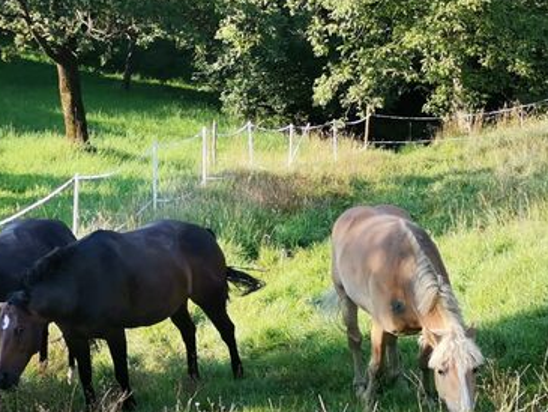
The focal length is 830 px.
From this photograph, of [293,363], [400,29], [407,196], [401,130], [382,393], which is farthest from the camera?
[401,130]

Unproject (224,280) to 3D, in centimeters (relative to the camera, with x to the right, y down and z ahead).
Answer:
(-50, 75, 834)

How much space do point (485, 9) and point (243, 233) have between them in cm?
1400

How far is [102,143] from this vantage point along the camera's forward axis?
24.6 meters

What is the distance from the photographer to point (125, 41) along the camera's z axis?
42.6 m

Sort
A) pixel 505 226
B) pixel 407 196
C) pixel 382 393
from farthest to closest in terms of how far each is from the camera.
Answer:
pixel 407 196 > pixel 505 226 > pixel 382 393

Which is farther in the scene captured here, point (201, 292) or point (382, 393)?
point (201, 292)

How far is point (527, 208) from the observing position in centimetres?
1137

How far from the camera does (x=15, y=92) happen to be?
109 feet

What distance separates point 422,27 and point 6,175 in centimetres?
1242

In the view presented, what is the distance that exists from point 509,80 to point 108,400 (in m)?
22.5

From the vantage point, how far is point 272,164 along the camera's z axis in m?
17.9

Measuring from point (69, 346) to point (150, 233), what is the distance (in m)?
1.47

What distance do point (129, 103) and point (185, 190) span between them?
20921 mm

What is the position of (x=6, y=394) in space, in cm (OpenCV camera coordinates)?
(-225, 159, 686)

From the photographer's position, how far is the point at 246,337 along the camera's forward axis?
9.06m

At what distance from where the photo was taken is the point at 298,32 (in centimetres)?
3033

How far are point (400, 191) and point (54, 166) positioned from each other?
32.0 feet

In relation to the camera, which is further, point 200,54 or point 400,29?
point 200,54

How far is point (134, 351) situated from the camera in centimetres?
874

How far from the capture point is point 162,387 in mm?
7316

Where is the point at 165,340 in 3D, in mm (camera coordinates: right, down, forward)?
(-1187, 1475, 9040)

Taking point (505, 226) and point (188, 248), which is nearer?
point (188, 248)
